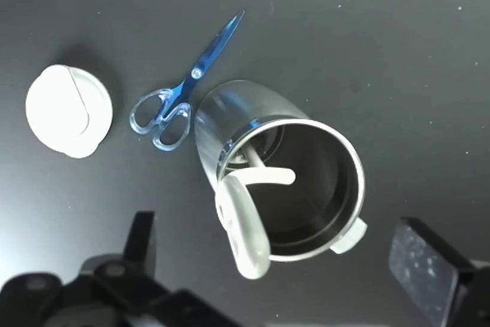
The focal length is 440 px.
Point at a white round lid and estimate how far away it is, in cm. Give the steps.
Pixel: (68, 112)
Endpoints: (31, 84), (106, 135)
Size in the image = √((106 - 31)² + (135 - 84)²) = 91 px
Actual size ≈ 8.9 cm
Distance from the camera = focal length × actual size / size in the image = 440 × 8.9 / 91 = 43.0 cm
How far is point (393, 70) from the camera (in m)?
0.461
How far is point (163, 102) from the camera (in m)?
0.462
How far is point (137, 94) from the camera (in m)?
0.461
